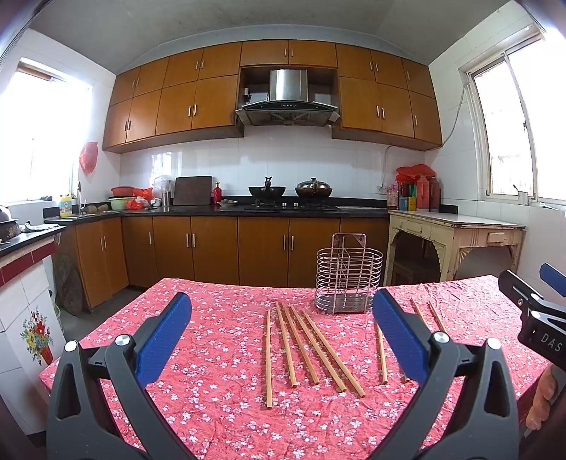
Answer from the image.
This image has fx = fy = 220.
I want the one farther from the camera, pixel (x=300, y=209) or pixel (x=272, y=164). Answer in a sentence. It's pixel (x=272, y=164).
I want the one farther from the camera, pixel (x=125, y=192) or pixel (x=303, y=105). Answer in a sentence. It's pixel (x=125, y=192).
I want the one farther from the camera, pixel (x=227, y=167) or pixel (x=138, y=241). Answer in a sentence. It's pixel (x=227, y=167).
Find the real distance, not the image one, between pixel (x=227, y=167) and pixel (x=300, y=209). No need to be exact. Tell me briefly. Straight line: 0.9 m.
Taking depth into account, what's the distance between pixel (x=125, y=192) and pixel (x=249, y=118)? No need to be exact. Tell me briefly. Looks like 1.5 m.
